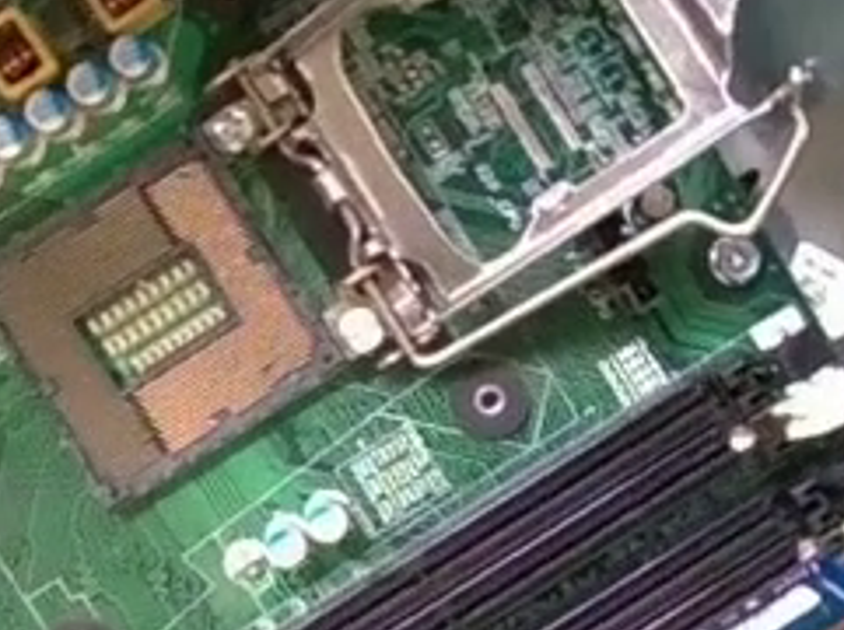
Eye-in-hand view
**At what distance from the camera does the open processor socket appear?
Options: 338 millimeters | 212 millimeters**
212 millimeters

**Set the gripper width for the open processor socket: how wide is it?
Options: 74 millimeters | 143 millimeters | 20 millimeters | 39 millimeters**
39 millimeters

